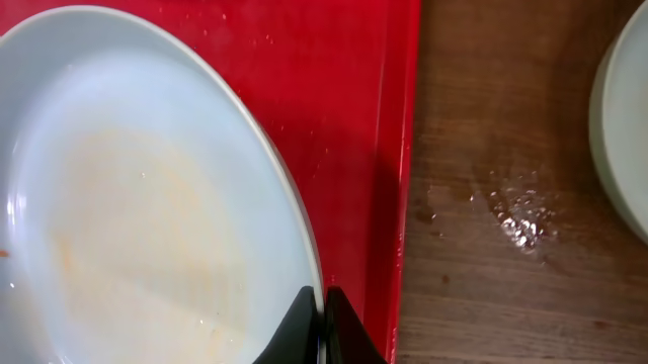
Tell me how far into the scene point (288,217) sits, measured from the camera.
About 10.8cm

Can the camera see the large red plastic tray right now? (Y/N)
Y

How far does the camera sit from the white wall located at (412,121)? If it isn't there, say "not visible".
not visible

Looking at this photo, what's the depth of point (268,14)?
About 18.5cm

